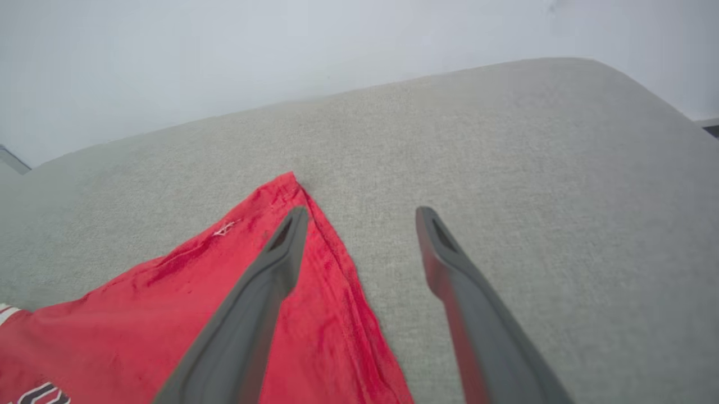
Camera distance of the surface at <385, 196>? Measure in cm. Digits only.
24.2
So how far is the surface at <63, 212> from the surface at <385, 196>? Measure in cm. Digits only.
42.7
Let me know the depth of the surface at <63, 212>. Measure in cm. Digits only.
34.4
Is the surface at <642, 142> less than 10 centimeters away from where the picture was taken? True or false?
False
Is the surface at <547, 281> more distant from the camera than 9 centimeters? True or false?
True
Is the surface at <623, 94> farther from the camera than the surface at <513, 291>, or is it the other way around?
surface at <623, 94>
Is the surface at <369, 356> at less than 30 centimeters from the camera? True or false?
True
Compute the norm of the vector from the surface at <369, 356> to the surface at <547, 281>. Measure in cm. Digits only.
12.3
